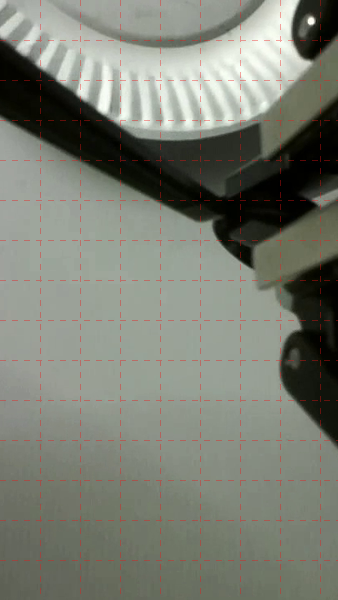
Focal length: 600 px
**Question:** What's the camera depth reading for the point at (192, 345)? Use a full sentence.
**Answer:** Relative to the camera, the point at (192, 345) sits at a depth of 272 millimetres.

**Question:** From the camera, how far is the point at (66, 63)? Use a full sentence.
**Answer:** Looking through the camera, the point at (66, 63) is about 239 millimetres away.

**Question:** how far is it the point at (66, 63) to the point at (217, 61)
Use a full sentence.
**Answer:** The real-world distance between the point at (66, 63) and the point at (217, 61) is approximately 64 millimetres.

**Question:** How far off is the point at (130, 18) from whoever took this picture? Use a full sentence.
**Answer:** The point at (130, 18) appears at a camera distance of 250 millimetres.

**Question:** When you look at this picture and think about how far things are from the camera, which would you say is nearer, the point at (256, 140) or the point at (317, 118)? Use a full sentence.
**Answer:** Looking at the point at (256, 140) and the point at (317, 118), the camera sits closer to the point at (317, 118).

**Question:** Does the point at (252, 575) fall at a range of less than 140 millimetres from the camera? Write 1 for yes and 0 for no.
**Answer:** 0

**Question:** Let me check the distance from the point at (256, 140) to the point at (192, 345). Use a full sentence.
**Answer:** The distance separating the point at (256, 140) and the point at (192, 345) is roughly 97 millimetres.

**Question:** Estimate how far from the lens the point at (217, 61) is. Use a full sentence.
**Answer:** The camera is separated from the point at (217, 61) by 258 millimetres.

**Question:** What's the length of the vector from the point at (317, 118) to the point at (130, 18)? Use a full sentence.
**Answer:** distance from the point at (317, 118) to the point at (130, 18) is roughly 164 millimetres

